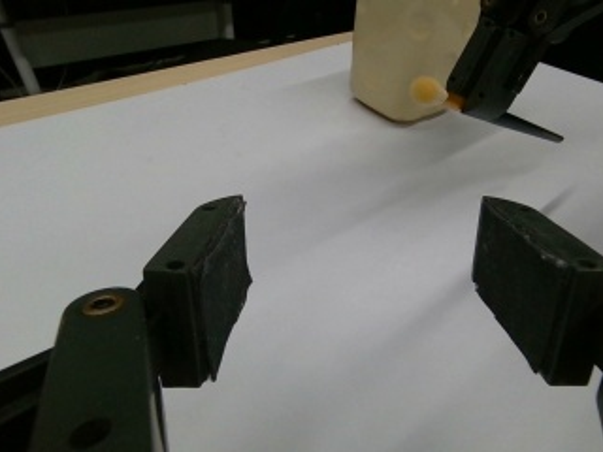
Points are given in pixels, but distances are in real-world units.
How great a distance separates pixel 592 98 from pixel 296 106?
1.041ft

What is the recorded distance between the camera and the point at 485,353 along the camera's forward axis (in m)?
0.188

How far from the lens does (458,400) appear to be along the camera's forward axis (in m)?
0.171

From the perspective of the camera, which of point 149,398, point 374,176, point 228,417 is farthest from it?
point 374,176

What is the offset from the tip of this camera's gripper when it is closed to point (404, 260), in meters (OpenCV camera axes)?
(0.041, 0.013, 0.121)

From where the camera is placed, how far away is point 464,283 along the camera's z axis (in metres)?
0.221

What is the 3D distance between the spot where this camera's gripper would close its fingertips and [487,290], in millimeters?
32

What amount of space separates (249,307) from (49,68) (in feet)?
5.437

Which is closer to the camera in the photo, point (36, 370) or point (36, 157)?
point (36, 370)

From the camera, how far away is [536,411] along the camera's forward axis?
16.6cm

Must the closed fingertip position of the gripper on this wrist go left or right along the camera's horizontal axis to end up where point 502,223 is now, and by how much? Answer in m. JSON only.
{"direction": "right", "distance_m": 0.026}

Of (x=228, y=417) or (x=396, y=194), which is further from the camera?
(x=396, y=194)

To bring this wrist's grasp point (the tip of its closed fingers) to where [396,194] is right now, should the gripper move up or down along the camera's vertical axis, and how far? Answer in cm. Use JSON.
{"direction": "up", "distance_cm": 2.9}

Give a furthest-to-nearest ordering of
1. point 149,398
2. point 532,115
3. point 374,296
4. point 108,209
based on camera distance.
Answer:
point 532,115 → point 108,209 → point 374,296 → point 149,398

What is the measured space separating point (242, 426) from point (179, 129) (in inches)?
10.03

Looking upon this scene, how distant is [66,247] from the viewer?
0.791 ft

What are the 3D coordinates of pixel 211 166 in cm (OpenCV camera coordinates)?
(-6.4, -4.3, 30.5)

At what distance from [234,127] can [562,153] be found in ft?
0.915

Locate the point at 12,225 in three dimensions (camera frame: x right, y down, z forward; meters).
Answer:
(-0.170, -0.001, 0.255)

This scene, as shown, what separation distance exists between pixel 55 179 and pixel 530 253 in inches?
11.88

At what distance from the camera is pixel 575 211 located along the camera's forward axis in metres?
0.270

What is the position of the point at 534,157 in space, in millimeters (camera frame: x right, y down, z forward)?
(193, -57, 323)

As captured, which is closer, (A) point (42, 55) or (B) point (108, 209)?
(B) point (108, 209)

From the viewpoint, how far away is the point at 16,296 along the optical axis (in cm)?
21.4

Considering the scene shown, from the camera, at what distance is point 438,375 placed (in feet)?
0.590

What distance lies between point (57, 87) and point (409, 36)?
1.631 metres

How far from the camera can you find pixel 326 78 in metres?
0.434
